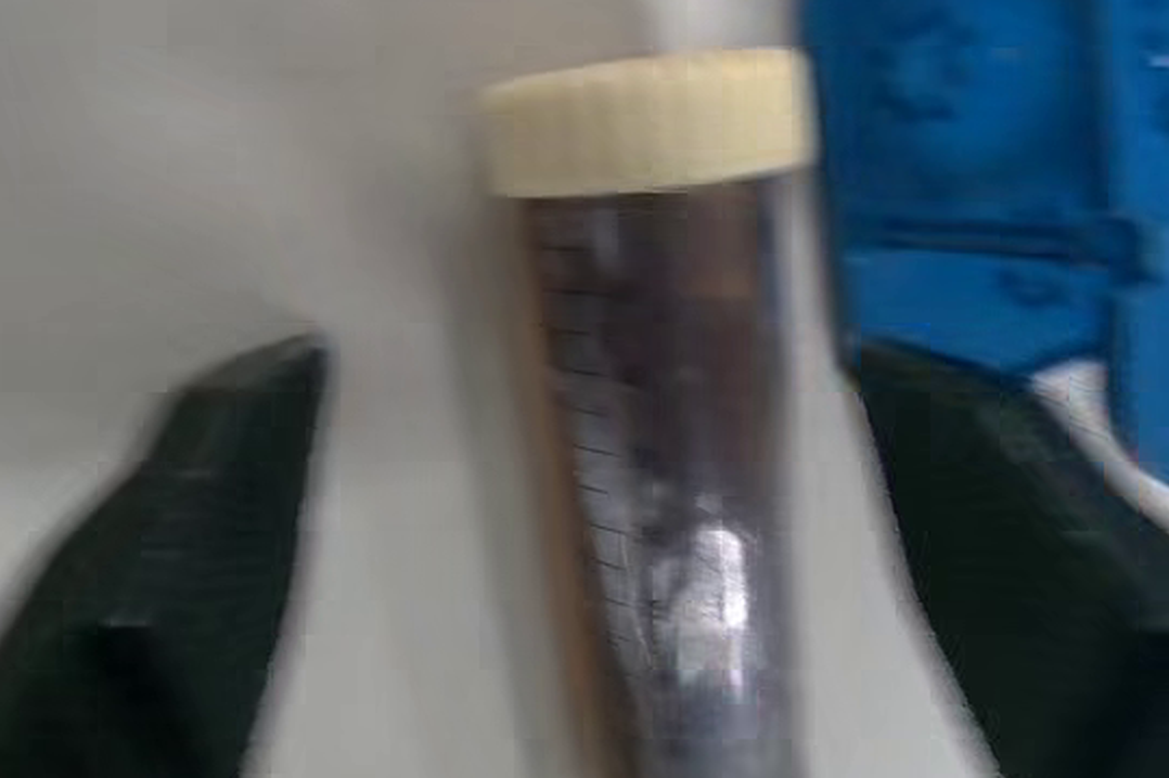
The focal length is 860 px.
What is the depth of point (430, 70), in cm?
10.1
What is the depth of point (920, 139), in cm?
10.9
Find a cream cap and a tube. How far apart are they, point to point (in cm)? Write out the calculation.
Cream cap: at (649, 122), depth: about 8.5 cm
Tube: at (666, 482), depth: about 9.5 cm
Difference across the image: about 3.8 cm
Depth difference = 9.5 - 8.5 = 1.0 cm
Distance = sqrt(difference across the image^2 + depth difference^2) = sqrt(3.8^2 + 1.0^2) = 3.9 cm
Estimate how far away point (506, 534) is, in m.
0.116
